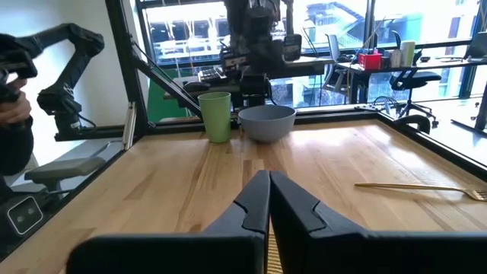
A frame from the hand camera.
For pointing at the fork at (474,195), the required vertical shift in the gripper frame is down.
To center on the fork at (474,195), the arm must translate right.
